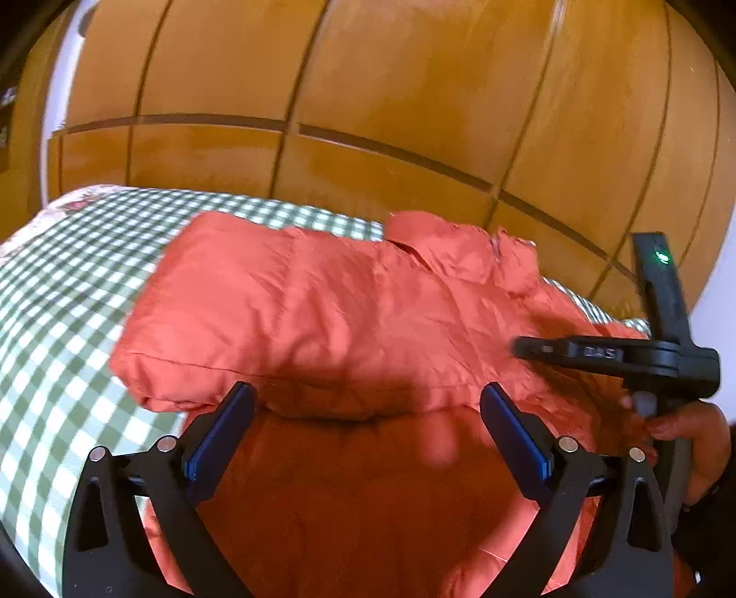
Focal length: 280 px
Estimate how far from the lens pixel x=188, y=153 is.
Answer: It's 40.5cm away.
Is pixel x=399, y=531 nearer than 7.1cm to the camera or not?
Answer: no
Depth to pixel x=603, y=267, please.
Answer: Pixel x=603, y=267 sits about 50.3cm away.
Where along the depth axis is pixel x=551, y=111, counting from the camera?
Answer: Close to 33.9cm.
